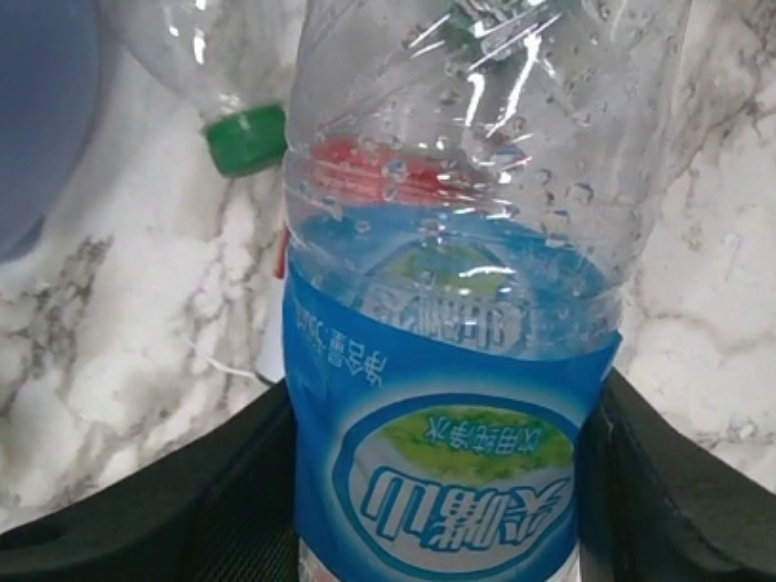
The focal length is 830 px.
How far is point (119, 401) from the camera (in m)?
0.35
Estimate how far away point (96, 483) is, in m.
0.36
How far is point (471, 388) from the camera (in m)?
0.11
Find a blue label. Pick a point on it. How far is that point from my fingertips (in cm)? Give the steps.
Where the fingertips would meet: at (447, 379), depth ≈ 14.9 cm
Blue label: at (437, 422), depth ≈ 10.9 cm
Forward = object depth - fingertip depth = 10.9 - 14.9 = -4.0 cm
Right of the fingertips ≈ 0.1 cm
Down from the fingertips ≈ 0.1 cm
Total distance = sqrt(forward^2 + right^2 + down^2) = sqrt((-4.0)^2 + 0.1^2 + 0.1^2) = 4.0 cm
